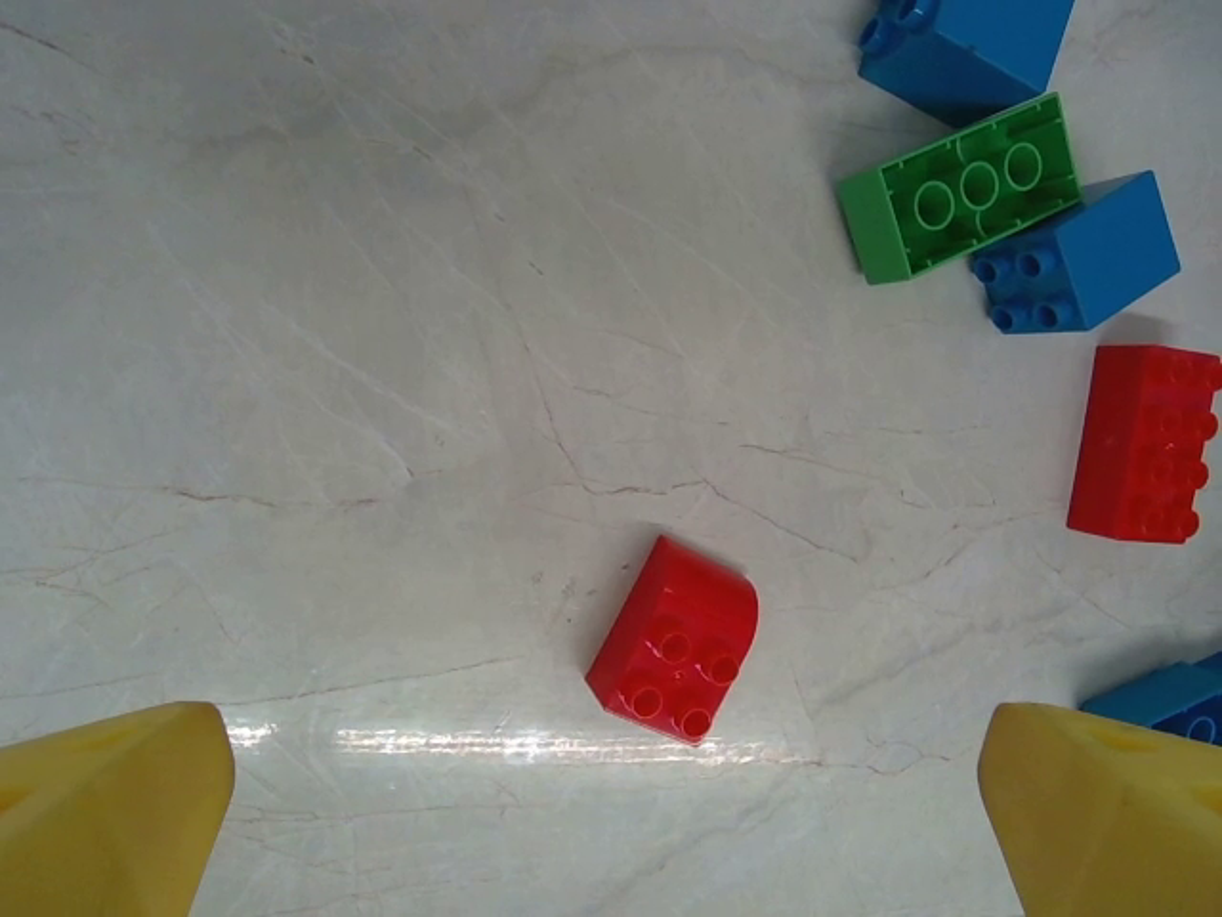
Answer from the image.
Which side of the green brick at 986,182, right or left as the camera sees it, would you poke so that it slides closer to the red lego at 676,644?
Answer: right
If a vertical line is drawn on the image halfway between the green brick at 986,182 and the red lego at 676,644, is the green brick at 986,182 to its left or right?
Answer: right
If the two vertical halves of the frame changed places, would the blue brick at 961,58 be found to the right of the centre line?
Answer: no
